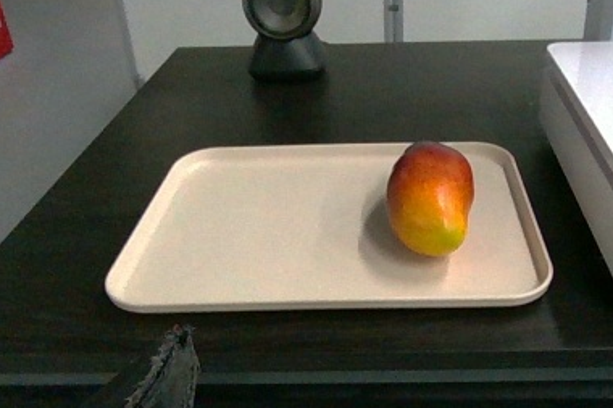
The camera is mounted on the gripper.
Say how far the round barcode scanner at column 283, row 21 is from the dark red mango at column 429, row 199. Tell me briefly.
Best guess: 40.7 cm.
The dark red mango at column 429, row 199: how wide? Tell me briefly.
6.0 cm
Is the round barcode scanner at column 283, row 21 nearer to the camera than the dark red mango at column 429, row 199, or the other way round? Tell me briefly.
The dark red mango, I think.
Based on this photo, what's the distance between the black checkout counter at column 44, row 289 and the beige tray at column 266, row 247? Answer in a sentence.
It comes to 15.5 cm.
